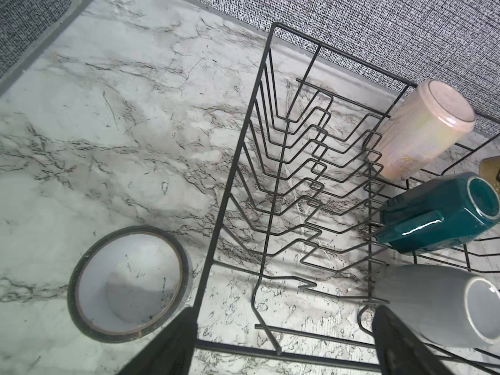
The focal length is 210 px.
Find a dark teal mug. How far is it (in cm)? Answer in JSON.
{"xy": [434, 217], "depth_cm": 23.5}
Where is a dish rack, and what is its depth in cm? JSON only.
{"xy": [302, 172], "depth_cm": 33.7}
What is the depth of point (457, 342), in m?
0.190
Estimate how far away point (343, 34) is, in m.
0.436
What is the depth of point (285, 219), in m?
0.303
